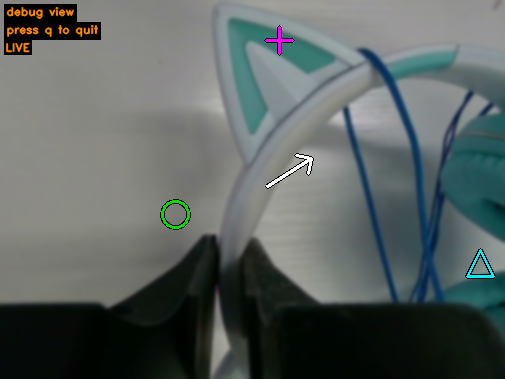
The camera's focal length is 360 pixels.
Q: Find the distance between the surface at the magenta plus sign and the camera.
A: 114 mm
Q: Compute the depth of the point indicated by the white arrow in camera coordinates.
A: 203 mm
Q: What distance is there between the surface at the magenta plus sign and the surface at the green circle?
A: 110 mm
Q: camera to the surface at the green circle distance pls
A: 191 mm
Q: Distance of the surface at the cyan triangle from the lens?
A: 220 mm
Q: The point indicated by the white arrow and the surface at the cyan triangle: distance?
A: 125 mm
